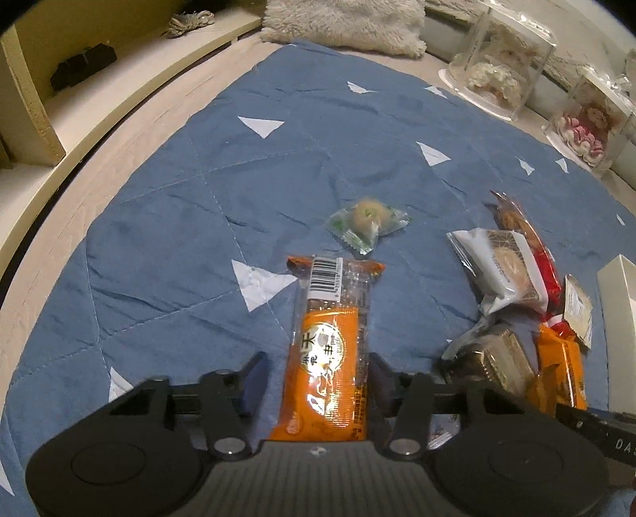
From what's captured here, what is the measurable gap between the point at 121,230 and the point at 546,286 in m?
0.344

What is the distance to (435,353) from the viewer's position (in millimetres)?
181

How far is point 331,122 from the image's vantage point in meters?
0.260

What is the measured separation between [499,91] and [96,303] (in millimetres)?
672

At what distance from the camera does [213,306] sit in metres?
0.163

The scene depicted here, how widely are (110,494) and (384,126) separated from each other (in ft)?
1.115

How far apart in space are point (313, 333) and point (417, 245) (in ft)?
0.419

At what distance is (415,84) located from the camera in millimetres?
351

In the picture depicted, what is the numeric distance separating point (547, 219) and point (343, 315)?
0.322 m

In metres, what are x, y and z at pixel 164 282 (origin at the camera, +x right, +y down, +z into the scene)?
(-0.091, -0.004, 0.161)

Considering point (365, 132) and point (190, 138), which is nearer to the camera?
point (190, 138)

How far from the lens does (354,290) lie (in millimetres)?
148

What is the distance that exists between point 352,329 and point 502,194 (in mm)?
242

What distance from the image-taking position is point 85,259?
6.05 inches

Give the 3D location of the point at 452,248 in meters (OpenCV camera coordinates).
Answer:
(0.111, -0.034, 0.224)

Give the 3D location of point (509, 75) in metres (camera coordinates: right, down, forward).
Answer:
(0.366, -0.408, 0.361)

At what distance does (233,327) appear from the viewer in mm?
161

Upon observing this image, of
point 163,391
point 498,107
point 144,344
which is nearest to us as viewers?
point 163,391

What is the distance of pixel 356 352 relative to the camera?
0.433 feet

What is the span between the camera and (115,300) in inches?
5.83

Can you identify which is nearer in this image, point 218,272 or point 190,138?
point 218,272

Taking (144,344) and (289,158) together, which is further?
(289,158)

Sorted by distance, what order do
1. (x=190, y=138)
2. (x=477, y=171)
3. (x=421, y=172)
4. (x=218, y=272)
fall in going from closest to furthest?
(x=218, y=272) < (x=190, y=138) < (x=421, y=172) < (x=477, y=171)
